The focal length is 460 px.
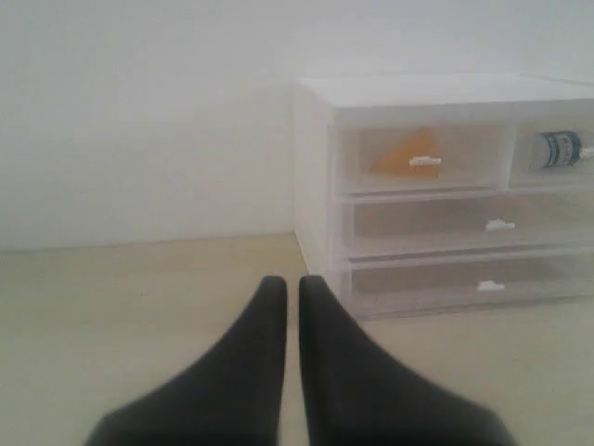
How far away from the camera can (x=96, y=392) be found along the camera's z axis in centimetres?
36.7

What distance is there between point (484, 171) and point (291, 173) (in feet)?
0.944

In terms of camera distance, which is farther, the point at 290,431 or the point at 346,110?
the point at 346,110

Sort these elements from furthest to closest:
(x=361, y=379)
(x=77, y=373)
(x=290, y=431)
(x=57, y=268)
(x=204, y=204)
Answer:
(x=204, y=204)
(x=57, y=268)
(x=77, y=373)
(x=290, y=431)
(x=361, y=379)

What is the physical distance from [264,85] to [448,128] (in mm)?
281

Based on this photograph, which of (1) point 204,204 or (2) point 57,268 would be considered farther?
(1) point 204,204

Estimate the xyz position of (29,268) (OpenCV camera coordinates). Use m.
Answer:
(-0.331, 0.082, 0.575)

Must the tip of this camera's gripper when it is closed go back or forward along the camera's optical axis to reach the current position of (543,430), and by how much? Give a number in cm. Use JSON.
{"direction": "forward", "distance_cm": 20.8}

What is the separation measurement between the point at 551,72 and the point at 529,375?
49.3cm

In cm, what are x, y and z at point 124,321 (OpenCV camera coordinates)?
(-17.1, 12.0, 46.0)

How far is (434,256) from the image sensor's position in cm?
47.0

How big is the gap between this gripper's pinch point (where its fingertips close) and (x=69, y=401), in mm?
320

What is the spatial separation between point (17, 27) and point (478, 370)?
0.622 metres

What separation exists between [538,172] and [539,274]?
11.5 centimetres

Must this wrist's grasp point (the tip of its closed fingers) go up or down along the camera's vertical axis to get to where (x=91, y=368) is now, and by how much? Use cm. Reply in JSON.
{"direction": "down", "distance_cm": 11.0}

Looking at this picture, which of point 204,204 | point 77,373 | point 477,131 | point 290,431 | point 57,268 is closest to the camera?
point 290,431

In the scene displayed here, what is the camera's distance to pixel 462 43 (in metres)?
0.652

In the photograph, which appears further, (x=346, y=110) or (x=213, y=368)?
(x=346, y=110)

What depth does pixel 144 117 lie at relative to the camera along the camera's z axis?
24.03 inches

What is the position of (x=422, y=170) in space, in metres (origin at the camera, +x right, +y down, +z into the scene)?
(0.124, -0.031, 0.445)

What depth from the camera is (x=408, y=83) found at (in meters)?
0.568

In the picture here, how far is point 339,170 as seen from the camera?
1.381 ft

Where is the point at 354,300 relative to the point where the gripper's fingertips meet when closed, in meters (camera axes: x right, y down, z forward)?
(0.059, 0.069, 0.352)

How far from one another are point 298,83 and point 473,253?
296 mm

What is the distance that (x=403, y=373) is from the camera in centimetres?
7.1

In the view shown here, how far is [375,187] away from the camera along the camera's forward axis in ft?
1.446

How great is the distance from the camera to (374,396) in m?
0.061
